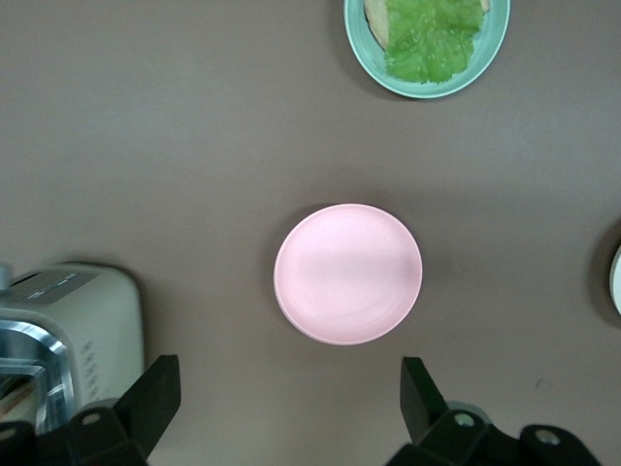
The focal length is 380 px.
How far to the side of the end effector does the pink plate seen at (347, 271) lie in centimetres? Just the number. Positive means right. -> +5.7
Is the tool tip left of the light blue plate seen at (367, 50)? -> Yes.
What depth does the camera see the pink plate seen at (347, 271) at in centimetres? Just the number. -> 52.3
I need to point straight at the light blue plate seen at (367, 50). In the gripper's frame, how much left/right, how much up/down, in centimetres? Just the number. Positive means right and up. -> (+7.5, +26.2)
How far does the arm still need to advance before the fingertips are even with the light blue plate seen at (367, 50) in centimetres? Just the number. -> 31.5
